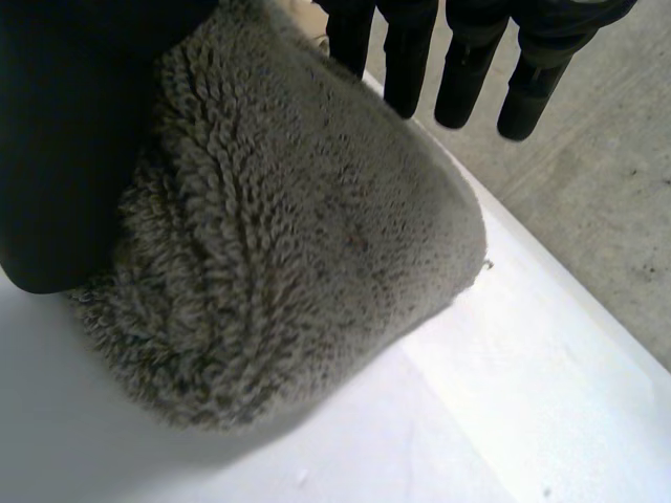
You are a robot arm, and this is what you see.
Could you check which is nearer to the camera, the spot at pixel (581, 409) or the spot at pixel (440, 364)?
the spot at pixel (440, 364)

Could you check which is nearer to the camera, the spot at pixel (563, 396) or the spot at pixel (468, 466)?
the spot at pixel (468, 466)

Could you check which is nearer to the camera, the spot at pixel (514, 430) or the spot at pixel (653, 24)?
the spot at pixel (514, 430)

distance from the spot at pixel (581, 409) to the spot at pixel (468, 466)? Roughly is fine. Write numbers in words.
one hundred forty-one millimetres

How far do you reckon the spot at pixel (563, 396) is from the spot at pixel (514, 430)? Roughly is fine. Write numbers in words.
eighty-two millimetres

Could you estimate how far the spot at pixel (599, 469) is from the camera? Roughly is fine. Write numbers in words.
two hundred millimetres

